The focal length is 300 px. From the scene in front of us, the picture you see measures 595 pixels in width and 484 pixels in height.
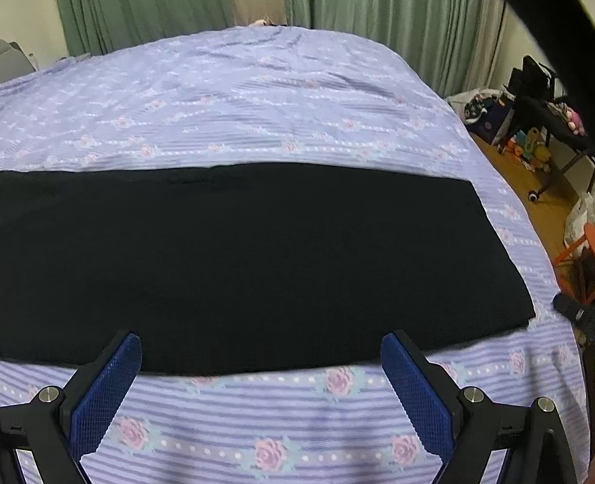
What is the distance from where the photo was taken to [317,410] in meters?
0.16

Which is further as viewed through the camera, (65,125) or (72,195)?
(65,125)

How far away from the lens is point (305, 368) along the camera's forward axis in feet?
0.59

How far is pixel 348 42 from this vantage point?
864mm

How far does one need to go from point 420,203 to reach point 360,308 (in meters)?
0.15

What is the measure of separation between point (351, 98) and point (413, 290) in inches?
14.52

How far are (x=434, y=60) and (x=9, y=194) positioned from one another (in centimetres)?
223.0

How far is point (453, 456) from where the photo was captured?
48 mm

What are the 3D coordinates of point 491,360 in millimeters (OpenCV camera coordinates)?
(159, 92, 189)

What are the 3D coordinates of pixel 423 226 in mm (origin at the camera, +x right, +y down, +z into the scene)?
(122, -15, 271)

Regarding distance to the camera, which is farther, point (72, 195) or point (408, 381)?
point (72, 195)

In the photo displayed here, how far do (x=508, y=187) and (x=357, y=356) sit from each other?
0.38 m

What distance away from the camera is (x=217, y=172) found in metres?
0.29

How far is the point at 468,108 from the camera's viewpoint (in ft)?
5.17

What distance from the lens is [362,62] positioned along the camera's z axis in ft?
2.17

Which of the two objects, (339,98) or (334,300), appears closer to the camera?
(334,300)

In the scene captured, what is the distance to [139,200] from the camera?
0.856 ft

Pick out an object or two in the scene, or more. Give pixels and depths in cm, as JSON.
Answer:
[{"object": "floral bed", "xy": [265, 113], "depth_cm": 39.4}]
